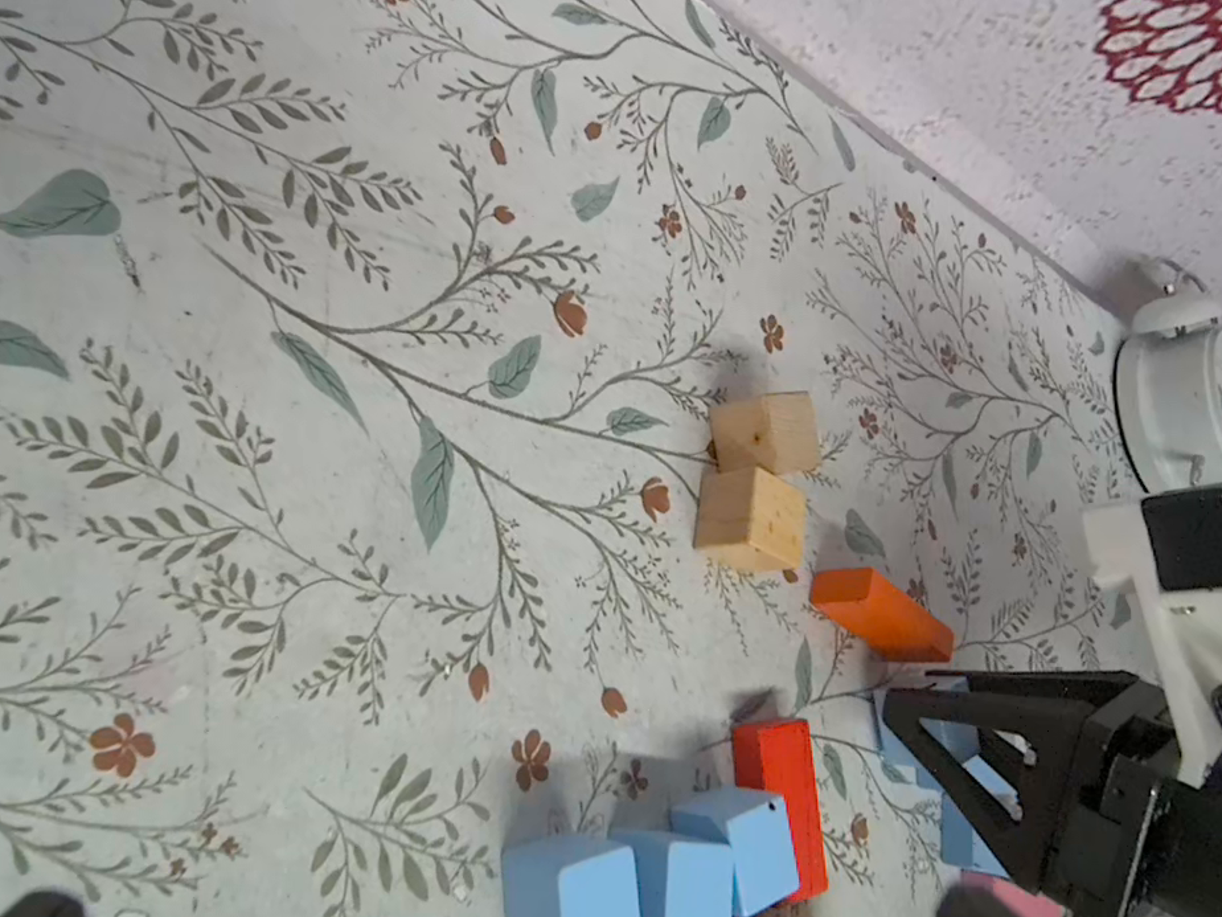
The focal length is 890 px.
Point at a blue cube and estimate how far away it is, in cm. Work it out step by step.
Position in the image: (569, 905)
Edge pixels: (505, 914), (639, 903)
Size in pixels = √((639 − 505)² + (914 − 903)²) = 134 px
Actual size ≈ 4.1 cm
Distance = focal length × actual size ÷ size in pixels = 890 × 4.1 ÷ 134 = 27.2 cm
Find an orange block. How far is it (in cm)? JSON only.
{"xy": [860, 601], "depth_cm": 37.2}
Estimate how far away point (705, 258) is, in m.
0.393
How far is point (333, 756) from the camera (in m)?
0.258
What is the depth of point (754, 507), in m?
0.340
